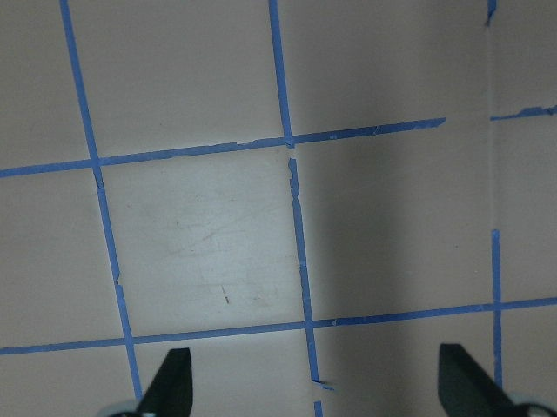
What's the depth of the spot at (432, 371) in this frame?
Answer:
Somewhere near 53.4 centimetres.
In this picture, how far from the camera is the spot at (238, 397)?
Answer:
54.8 centimetres.
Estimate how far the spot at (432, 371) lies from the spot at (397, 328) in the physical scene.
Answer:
Approximately 7.9 centimetres.
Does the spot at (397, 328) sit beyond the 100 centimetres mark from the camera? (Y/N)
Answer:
N
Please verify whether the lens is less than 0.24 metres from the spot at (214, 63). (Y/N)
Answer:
N
